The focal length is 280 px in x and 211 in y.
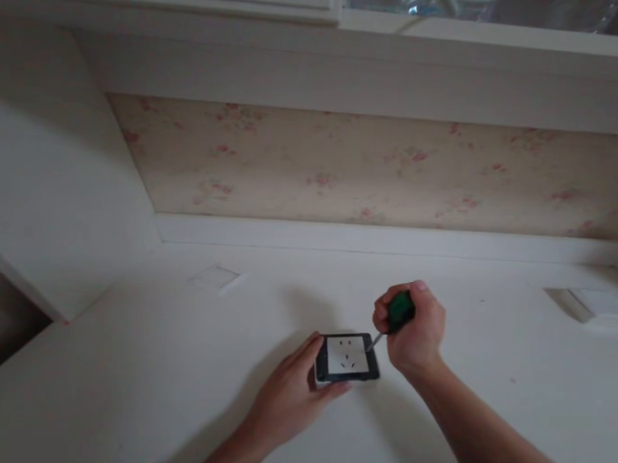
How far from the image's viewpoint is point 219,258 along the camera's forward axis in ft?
2.16

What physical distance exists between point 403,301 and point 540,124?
0.51 metres

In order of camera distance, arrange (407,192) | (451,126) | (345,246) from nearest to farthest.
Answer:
(451,126) < (407,192) < (345,246)

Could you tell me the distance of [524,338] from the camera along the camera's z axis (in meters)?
0.52

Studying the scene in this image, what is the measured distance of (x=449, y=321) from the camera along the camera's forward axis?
1.837 ft

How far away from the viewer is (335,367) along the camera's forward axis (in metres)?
0.38

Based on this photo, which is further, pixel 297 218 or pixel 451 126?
pixel 297 218

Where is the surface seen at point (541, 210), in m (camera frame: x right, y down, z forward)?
(0.557, -0.067, 0.607)

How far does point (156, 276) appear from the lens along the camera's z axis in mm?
623

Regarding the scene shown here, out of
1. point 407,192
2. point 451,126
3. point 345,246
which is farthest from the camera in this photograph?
point 345,246

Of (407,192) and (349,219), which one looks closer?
(407,192)

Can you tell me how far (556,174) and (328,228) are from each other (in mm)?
522

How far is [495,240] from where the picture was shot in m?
0.65

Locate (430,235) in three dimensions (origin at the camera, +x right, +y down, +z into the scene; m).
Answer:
(0.299, 0.014, 0.657)

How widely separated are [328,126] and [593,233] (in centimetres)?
76.3

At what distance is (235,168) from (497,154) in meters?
0.54

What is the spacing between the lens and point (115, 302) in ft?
1.86

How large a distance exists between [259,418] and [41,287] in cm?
48.5

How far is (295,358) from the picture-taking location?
383 mm

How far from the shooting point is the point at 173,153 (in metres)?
0.60

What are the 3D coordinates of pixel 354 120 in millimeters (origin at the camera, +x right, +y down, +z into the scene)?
(85, -267, 504)

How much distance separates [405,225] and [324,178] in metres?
0.25
